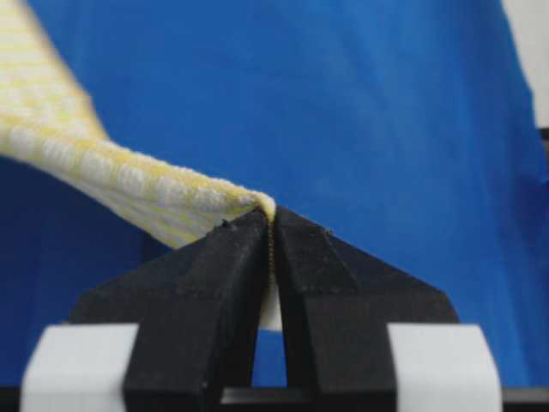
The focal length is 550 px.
Operator: How far does point [283, 123] sit from point [200, 144]?
A. 103mm B. 57mm
Robot: B
Operator: Measure how far point [511, 297] and point [261, 75] are from each other.
A. 212mm B. 97mm
Robot: A
Operator: Distance from camera: which is greater, point [200, 144] or point [338, 321]?
A. point [338, 321] B. point [200, 144]
Robot: B
Operator: Quick one: point [511, 297] or point [135, 366], which is farther out from the camera?
A. point [511, 297] B. point [135, 366]
Robot: A
Operator: Depth of point [170, 67] from the viewer?
A. 337mm B. 679mm
Robot: A
Operator: How far does the camera sit from point [283, 123]?
A. 690mm B. 344mm
Robot: B
Operator: Along the viewing direction, how far away is point [261, 75]?
A. 587mm B. 1616mm C. 354mm D. 974mm
Robot: C
Operator: Now find how far point [135, 366] is from point [170, 67].
A. 288mm B. 83mm C. 154mm D. 44mm
Robot: A
